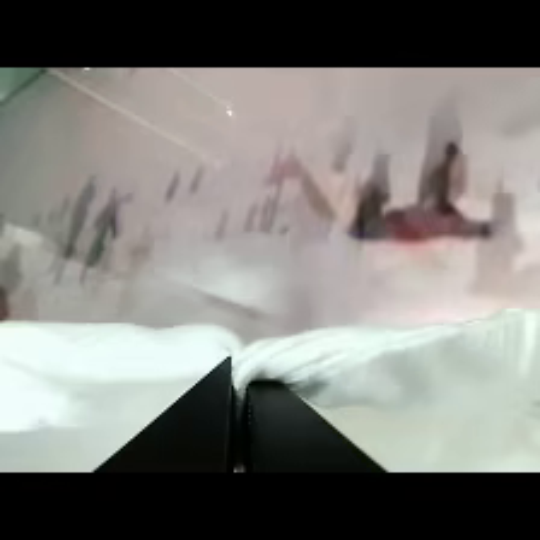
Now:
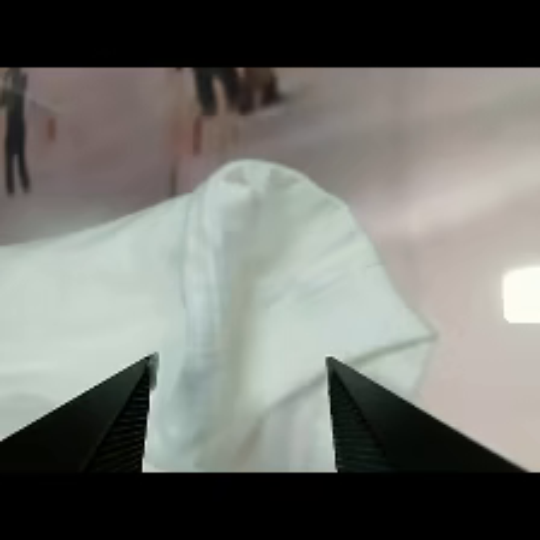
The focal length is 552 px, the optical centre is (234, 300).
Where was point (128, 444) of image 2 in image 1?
on the gripper
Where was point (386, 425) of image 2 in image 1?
on the gripper
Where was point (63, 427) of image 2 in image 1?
on the gripper
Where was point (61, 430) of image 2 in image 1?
on the gripper
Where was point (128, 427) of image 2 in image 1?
on the gripper
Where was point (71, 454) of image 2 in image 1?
on the gripper
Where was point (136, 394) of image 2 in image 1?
on the gripper
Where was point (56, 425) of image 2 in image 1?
on the gripper
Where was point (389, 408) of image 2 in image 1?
on the gripper
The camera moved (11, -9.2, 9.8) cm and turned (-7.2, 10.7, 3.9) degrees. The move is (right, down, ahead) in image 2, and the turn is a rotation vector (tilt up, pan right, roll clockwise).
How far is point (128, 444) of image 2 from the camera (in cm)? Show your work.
Match in image 1: it moves with the camera, so can't triangulate
Depth ≈ 17.8 cm
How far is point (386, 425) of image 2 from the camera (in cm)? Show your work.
Match in image 1: it moves with the camera, so can't triangulate
Depth ≈ 14.9 cm
